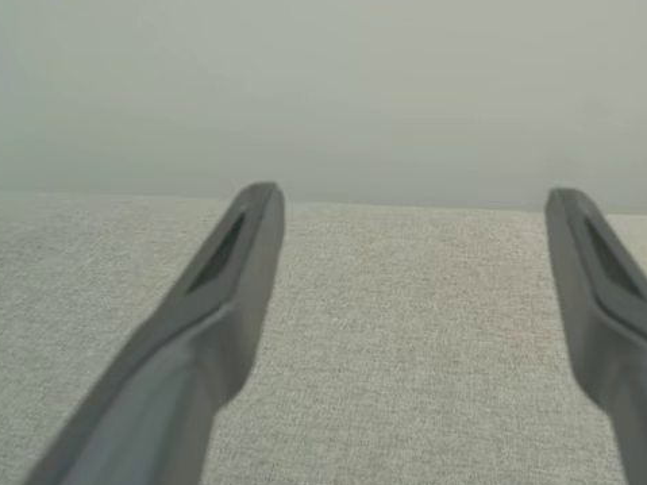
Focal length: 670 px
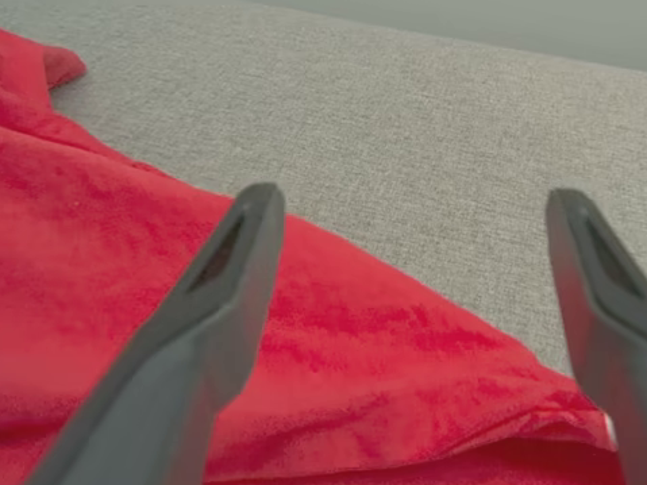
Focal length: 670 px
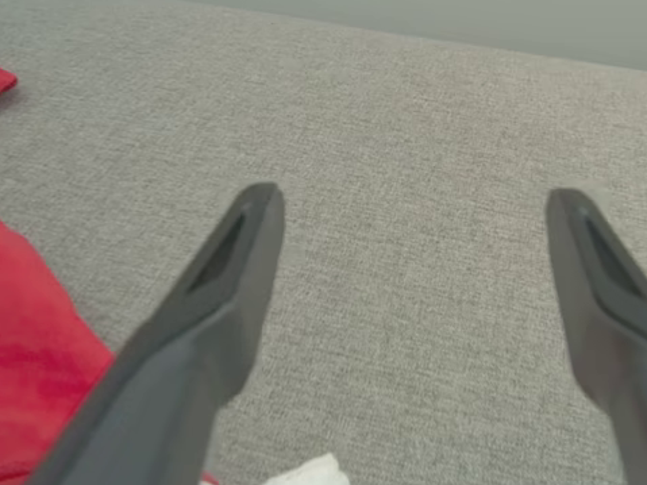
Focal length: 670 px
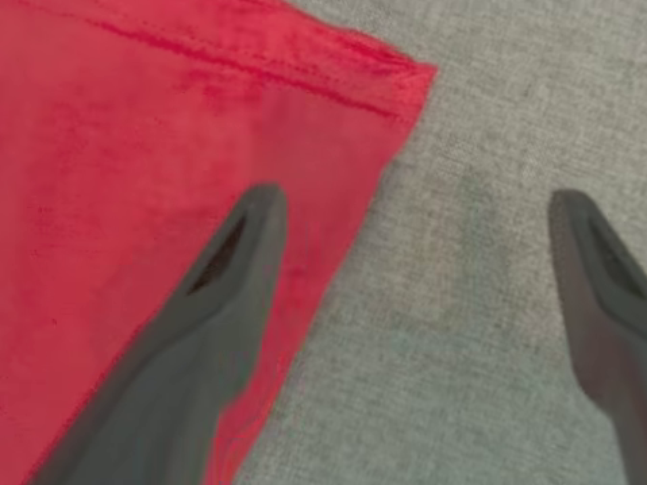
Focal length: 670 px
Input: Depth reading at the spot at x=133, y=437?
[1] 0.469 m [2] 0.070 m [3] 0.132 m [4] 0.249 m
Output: [2] 0.070 m
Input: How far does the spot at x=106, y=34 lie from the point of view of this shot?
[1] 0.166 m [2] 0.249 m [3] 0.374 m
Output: [1] 0.166 m
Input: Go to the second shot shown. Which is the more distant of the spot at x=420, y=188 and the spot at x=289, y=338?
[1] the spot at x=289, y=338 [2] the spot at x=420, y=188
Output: [2] the spot at x=420, y=188
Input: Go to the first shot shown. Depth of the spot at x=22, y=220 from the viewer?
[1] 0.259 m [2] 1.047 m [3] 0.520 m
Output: [3] 0.520 m
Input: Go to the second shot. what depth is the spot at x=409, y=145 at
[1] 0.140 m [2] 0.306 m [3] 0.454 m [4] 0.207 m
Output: [2] 0.306 m
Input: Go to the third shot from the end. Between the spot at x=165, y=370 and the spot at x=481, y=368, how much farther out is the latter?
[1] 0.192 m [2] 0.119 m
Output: [2] 0.119 m
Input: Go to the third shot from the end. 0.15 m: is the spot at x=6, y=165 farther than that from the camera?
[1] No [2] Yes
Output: [2] Yes
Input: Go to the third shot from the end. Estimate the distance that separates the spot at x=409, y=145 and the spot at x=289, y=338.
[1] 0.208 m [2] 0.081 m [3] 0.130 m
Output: [3] 0.130 m
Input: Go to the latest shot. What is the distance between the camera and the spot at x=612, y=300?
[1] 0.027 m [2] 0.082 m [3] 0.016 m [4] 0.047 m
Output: [2] 0.082 m
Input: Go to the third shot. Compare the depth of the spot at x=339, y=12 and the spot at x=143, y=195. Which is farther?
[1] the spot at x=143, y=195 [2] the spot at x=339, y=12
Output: [2] the spot at x=339, y=12
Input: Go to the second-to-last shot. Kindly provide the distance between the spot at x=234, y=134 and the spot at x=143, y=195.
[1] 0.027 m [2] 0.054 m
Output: [2] 0.054 m
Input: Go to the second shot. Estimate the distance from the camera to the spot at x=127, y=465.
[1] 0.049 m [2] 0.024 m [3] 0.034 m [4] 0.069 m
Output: [4] 0.069 m
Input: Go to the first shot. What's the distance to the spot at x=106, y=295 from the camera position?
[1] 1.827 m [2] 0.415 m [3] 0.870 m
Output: [2] 0.415 m
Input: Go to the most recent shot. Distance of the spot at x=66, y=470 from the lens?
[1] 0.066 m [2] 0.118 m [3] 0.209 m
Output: [1] 0.066 m
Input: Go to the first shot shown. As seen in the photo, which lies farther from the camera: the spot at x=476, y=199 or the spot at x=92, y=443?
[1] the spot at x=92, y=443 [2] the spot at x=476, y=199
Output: [2] the spot at x=476, y=199
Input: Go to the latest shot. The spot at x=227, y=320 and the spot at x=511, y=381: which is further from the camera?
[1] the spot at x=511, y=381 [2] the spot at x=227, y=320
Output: [1] the spot at x=511, y=381
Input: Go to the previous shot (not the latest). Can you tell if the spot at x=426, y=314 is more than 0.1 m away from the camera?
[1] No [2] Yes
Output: [2] Yes
